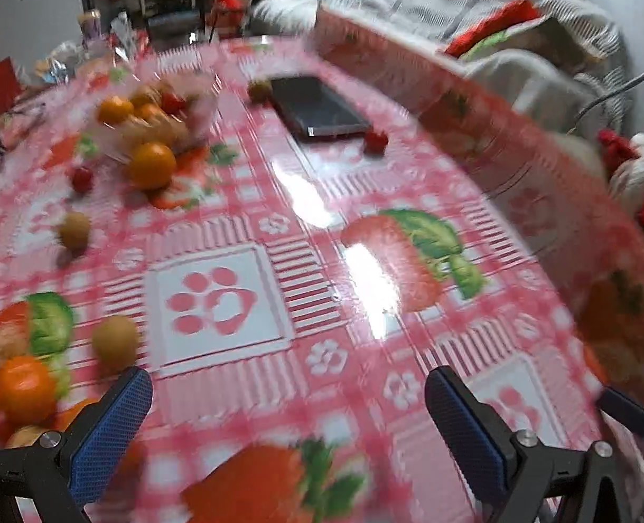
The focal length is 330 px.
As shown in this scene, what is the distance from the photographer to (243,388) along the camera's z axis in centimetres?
13.6

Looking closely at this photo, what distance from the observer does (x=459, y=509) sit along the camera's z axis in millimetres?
107

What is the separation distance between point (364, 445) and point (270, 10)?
2358 millimetres

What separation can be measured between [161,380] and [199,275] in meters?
0.06

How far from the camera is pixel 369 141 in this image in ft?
0.86

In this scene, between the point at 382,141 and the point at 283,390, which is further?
the point at 382,141

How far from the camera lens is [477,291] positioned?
0.18 meters

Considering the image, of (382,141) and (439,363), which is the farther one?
(382,141)

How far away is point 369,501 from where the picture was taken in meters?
0.11

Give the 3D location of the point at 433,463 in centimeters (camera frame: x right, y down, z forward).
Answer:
(5.4, 9.1, 12.1)

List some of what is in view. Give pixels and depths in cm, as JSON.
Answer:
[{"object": "cherry tomato", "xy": [376, 141], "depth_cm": 25.9}, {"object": "kiwi", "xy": [259, 88], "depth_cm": 30.9}, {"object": "dark phone", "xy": [319, 107], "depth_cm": 29.6}, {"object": "mandarin", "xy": [19, 389], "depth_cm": 8.9}, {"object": "small red tomato", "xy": [82, 177], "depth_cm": 20.1}, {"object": "tan round fruit", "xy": [73, 230], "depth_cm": 16.1}]

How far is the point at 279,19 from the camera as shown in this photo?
155.8 cm

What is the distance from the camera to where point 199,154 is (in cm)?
24.6

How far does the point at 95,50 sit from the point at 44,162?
70.5cm

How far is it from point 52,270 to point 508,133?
0.37m

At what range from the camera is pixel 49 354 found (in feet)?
0.42

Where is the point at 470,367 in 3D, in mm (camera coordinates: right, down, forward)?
(81, 55, 153)

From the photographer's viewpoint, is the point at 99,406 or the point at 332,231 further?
the point at 332,231
